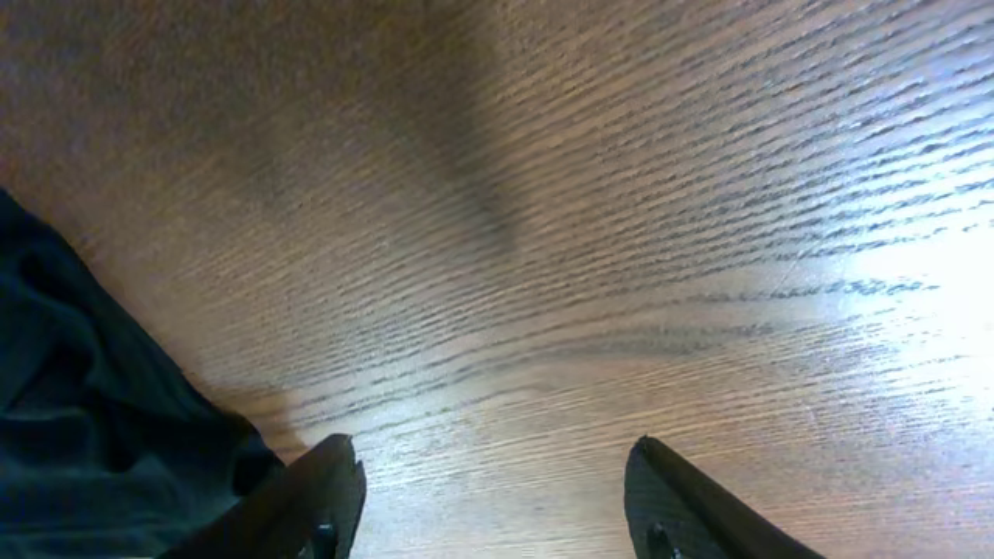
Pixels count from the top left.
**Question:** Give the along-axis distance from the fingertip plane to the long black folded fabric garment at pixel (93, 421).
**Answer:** That'd be 7.3 centimetres.

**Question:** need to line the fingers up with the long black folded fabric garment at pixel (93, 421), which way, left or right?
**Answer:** Pretty sure it's left.

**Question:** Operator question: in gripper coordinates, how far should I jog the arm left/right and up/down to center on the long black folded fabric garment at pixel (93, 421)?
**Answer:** Move the gripper 14.7 centimetres left and 5.4 centimetres down.

